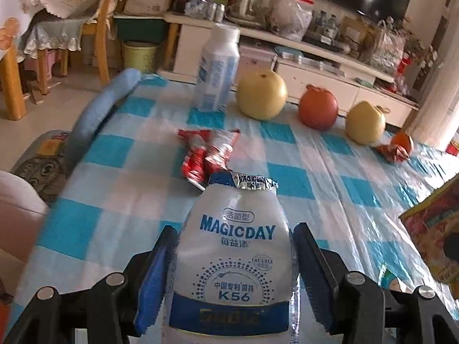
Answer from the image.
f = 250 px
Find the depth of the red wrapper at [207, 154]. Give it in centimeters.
27 centimeters.
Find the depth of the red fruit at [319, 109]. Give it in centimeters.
41 centimeters.
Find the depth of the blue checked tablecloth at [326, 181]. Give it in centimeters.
32 centimeters.
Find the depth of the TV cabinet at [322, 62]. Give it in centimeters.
139 centimeters.
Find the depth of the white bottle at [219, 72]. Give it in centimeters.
35 centimeters.
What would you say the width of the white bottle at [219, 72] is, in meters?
0.05 meters.
